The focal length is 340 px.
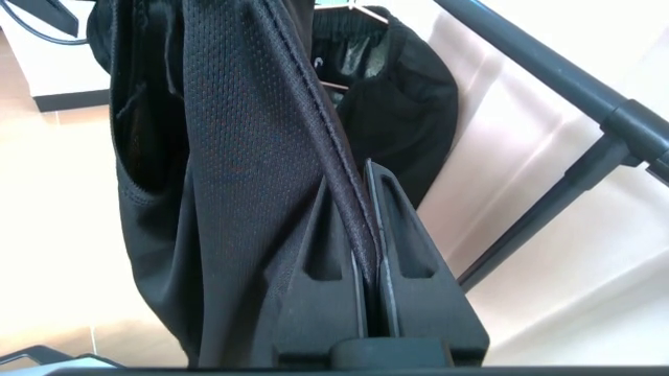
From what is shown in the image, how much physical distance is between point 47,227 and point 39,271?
0.546ft

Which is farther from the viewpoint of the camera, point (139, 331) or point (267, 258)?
point (139, 331)

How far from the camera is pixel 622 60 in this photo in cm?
40.3

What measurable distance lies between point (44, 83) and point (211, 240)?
5.501ft

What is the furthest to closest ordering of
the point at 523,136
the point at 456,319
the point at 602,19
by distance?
1. the point at 523,136
2. the point at 602,19
3. the point at 456,319

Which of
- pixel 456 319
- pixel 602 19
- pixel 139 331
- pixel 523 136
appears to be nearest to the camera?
pixel 456 319

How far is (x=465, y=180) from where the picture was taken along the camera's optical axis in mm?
678

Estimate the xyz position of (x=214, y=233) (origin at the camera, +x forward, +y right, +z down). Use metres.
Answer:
(0.141, -0.050, 0.019)

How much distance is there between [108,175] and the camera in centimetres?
133.1

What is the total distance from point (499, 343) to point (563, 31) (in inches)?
25.11

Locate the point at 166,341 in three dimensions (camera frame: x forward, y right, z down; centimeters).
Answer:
(104.3, -52.4, 47.9)

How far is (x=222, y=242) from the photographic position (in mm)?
141

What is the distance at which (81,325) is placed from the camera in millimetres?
995

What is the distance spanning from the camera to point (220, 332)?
0.526 feet

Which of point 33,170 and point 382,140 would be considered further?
point 33,170

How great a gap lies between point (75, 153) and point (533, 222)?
1.63 m

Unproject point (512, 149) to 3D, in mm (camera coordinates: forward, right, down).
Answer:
(571, 304, -65)

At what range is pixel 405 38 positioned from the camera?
1.724 feet

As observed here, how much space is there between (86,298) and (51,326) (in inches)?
4.15

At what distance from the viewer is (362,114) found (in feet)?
1.83

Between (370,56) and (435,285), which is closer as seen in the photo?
(435,285)

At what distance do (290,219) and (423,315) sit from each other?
72mm

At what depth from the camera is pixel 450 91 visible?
0.57 metres
